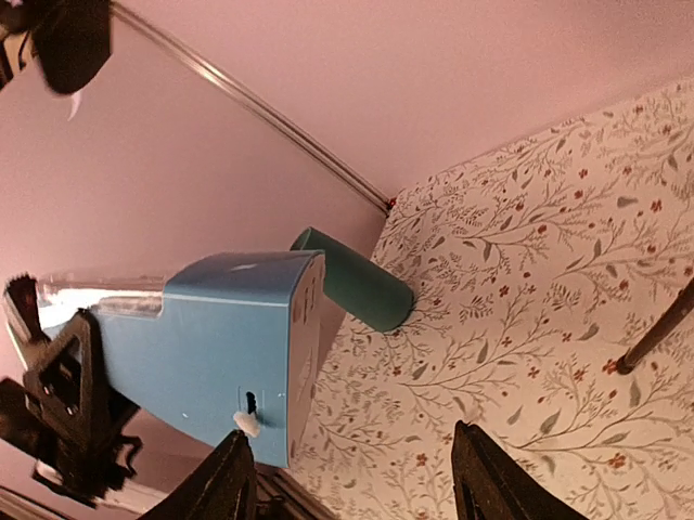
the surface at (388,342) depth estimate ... 0.617 meters
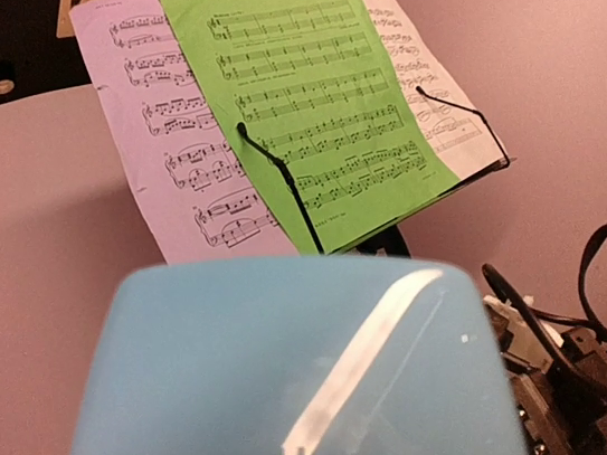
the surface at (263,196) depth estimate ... 0.266 meters
